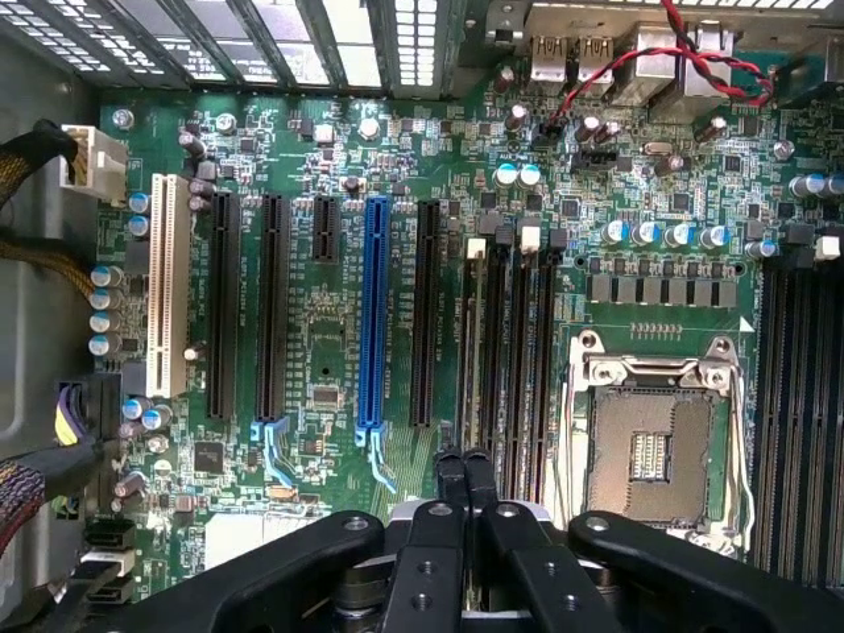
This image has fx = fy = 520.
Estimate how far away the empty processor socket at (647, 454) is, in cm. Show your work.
Real size ≈ 4.8 cm
Endpoints: (592, 451), (707, 459)
Size in the image = √((707 − 592)² + (459 − 451)²) = 115 px
Distance = focal length × real size / size in the image = 520 × 4.8 / 115 = 21.7 cm
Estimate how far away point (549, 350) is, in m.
0.208
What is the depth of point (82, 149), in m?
0.182
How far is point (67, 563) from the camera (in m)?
0.206
